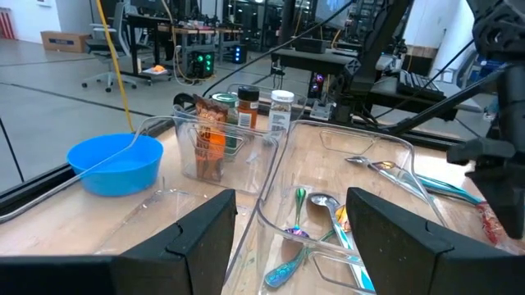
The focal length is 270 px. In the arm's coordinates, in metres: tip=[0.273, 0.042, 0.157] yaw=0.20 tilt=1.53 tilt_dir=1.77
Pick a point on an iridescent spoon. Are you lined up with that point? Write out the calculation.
Iridescent spoon: pixel (280, 274)
Spot straight below the gripper: below the image
Error right in the image ~ 0.024 m
Error up in the image ~ 0.105 m
Image right, in the arm's axes = (cos(yaw), sin(yaw)) = (cos(0.20), sin(0.20)) = (0.980, 0.199)
Image up, in the arm's axes = (-sin(yaw), cos(yaw)) = (-0.199, 0.980)
Move = error right * image right + error up * image up = 0.024 * (0.980, 0.199) + 0.105 * (-0.199, 0.980) = (0.003, 0.108) m
Goal = tip + move = (0.273, 0.042) + (0.003, 0.108) = (0.276, 0.150) m
Length of the move = sqrt(0.003**2 + 0.108**2) = 0.108 m
Lined up (within 0.02 m)? 0.108 >= 0.02, so no
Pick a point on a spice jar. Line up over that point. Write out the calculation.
Spice jar: pixel (248, 91)
Spot straight below the gripper: below the image
Error right in the image ~ -0.038 m
Error up in the image ~ 0.425 m
Image right, in the arm's axes = (cos(yaw), sin(yaw)) = (cos(0.20), sin(0.20)) = (0.980, 0.199)
Image up, in the arm's axes = (-sin(yaw), cos(yaw)) = (-0.199, 0.980)
Move = error right * image right + error up * image up = -0.038 * (0.980, 0.199) + 0.425 * (-0.199, 0.980) = (-0.122, 0.409) m
Goal = tip + move = (0.273, 0.042) + (-0.122, 0.409) = (0.151, 0.451) m
Length of the move = sqrt((-0.122)**2 + 0.409**2) = 0.427 m
Lined up already (within 0.02 m)? 0.427 >= 0.02, so no
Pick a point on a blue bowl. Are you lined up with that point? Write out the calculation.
Blue bowl: pixel (123, 176)
Spot straight below the gripper: below the image
Error right in the image ~ -0.178 m
Error up in the image ~ 0.205 m
Image right, in the arm's axes = (cos(yaw), sin(yaw)) = (cos(0.20), sin(0.20)) = (0.980, 0.199)
Image up, in the arm's axes = (-sin(yaw), cos(yaw)) = (-0.199, 0.980)
Move = error right * image right + error up * image up = -0.178 * (0.980, 0.199) + 0.205 * (-0.199, 0.980) = (-0.215, 0.165) m
Goal = tip + move = (0.273, 0.042) + (-0.215, 0.165) = (0.058, 0.207) m
Length of the move = sqrt((-0.215)**2 + 0.165**2) = 0.271 m
Lined up (within 0.02 m)? 0.271 >= 0.02, so no
